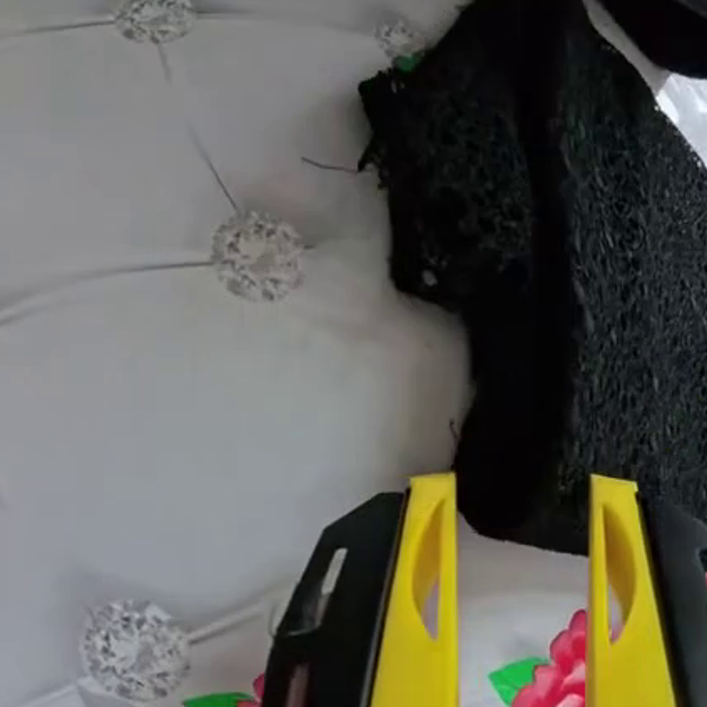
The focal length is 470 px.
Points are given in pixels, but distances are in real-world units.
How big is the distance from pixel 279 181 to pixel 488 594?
0.195m

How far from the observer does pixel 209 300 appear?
168mm

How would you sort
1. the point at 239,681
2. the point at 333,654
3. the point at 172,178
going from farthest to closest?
the point at 172,178, the point at 239,681, the point at 333,654

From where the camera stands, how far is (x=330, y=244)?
0.191m

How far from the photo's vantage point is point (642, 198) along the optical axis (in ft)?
0.805

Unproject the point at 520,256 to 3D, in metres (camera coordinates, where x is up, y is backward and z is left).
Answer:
(0.041, -0.183, -0.064)

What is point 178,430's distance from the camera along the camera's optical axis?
155 millimetres

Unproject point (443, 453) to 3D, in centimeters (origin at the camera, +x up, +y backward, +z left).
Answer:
(-4.1, -19.1, -3.7)

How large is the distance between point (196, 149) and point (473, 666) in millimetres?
241

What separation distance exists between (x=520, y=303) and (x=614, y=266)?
63 mm

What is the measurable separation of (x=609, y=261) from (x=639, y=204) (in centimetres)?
7.2

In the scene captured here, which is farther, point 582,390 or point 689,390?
point 689,390

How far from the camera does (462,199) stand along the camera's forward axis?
0.583 feet

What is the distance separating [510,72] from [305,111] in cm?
10.4

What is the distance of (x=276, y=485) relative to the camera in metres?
0.163

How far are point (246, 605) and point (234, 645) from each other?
15 mm

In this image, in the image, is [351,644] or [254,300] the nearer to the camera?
[351,644]

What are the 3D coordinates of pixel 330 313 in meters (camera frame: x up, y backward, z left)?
(0.015, -0.185, 0.009)

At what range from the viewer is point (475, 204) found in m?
0.179

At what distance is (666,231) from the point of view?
0.256 metres

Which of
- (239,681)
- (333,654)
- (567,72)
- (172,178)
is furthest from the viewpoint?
(567,72)

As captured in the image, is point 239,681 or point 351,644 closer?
point 351,644

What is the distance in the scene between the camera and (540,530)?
0.516 feet
